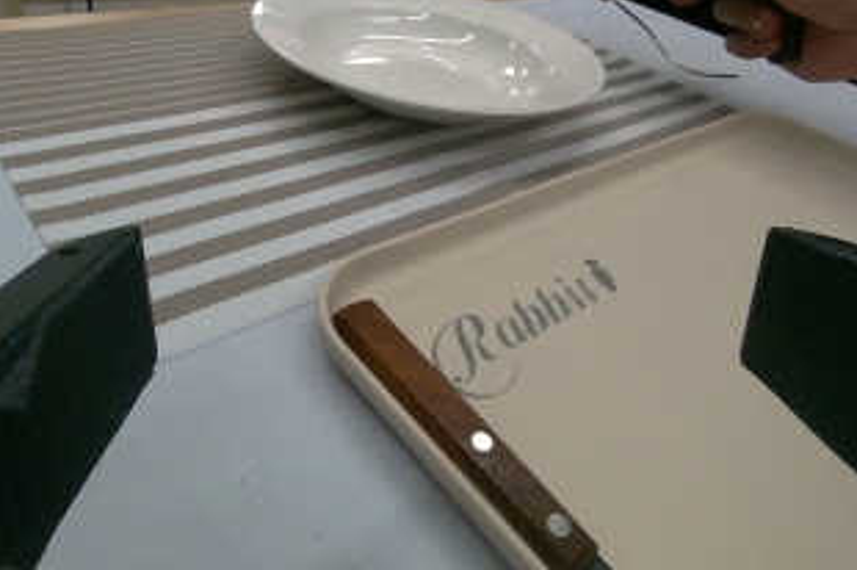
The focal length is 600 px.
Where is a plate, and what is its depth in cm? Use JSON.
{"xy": [435, 53], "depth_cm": 42.0}
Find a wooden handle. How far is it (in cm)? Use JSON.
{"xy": [485, 457], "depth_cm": 15.8}
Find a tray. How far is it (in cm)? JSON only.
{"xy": [686, 469], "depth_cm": 18.0}
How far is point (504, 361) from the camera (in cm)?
20.4
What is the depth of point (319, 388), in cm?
18.5
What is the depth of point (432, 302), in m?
0.222
